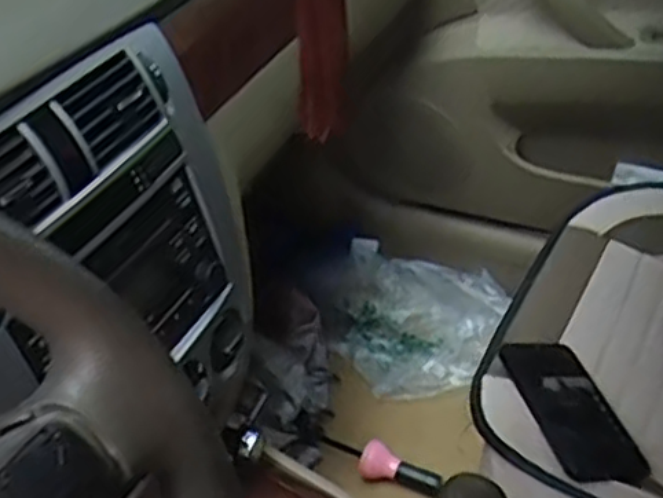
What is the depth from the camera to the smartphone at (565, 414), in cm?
76.5
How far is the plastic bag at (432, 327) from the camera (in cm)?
124.8
